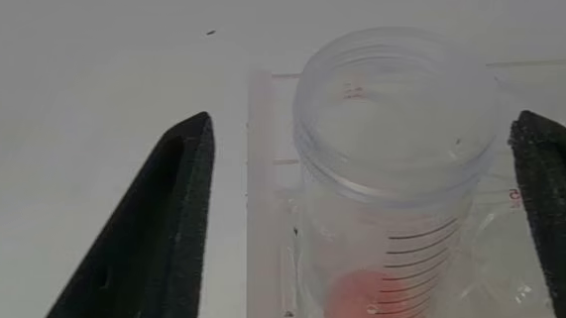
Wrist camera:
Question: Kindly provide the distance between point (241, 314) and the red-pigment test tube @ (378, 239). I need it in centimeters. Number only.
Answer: 10.3

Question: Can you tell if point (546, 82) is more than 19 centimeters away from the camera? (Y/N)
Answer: Y.

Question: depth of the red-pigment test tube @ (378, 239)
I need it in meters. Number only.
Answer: 0.120

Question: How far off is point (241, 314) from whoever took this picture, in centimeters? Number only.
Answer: 21.2

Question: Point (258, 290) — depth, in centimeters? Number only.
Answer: 21.4

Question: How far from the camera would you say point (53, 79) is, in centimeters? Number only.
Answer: 28.1

